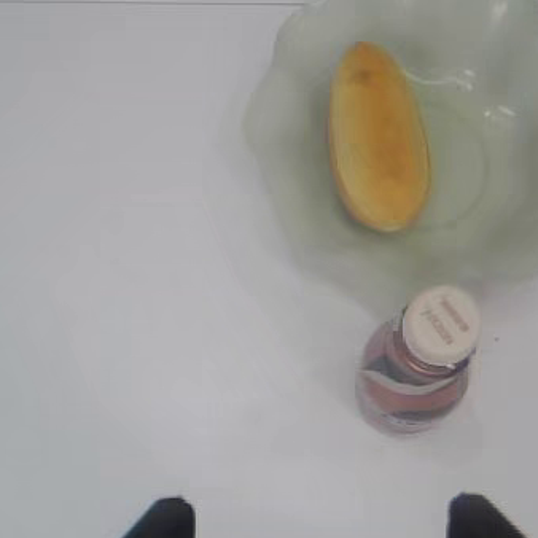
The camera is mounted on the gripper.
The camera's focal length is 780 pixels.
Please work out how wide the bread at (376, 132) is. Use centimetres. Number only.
5.5

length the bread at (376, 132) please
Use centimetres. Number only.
11.7

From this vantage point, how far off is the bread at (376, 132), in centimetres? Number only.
45.4

